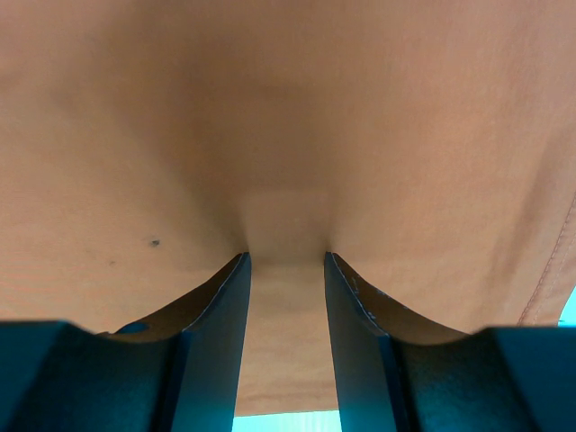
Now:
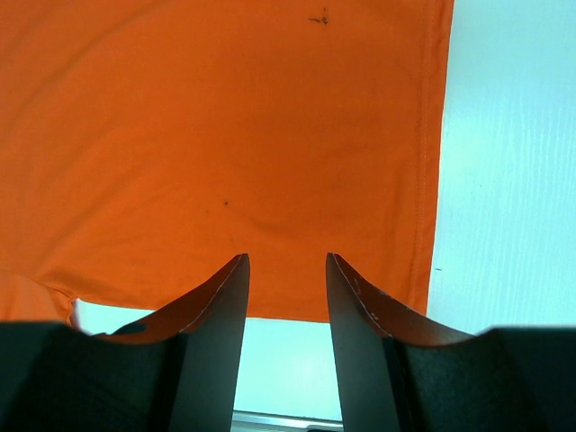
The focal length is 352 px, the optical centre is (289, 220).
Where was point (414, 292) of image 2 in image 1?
hidden
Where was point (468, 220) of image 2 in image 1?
out of view
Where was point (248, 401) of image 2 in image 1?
out of view
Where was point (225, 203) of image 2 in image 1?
[153, 243]
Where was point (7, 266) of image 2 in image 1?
out of view
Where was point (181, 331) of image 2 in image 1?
on the gripper
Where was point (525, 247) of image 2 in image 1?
out of view
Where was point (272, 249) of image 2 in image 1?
[265, 317]
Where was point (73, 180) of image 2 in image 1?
out of view
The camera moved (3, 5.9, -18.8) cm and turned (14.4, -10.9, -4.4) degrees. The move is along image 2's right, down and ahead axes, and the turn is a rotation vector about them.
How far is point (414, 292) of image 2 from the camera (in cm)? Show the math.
Same point in image 1: hidden, so can't triangulate
Estimated depth ≈ 32.4 cm
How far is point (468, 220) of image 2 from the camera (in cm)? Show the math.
Same point in image 1: out of view, so can't triangulate
Estimated depth ≈ 30.4 cm
